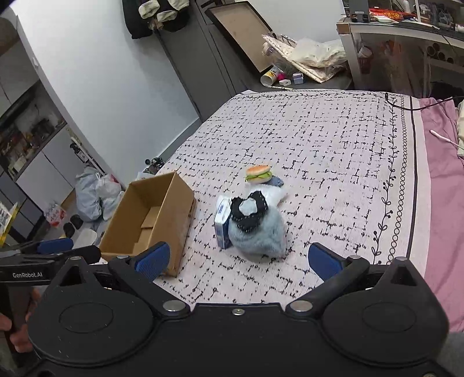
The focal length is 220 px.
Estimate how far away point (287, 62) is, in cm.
83.0
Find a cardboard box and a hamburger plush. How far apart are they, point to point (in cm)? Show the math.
Cardboard box: pixel (147, 217), depth ≈ 51.8 cm
Hamburger plush: pixel (257, 174), depth ≈ 39.0 cm
Gap in the image plane ≈ 28.4 cm
Depth gap = 51.8 − 39.0 = 12.8 cm
Straight-line distance = √(gap in the image plane² + depth gap²) = √(28.4² + 12.8²) = 31.2 cm
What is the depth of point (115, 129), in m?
1.310
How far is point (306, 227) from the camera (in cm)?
33.4
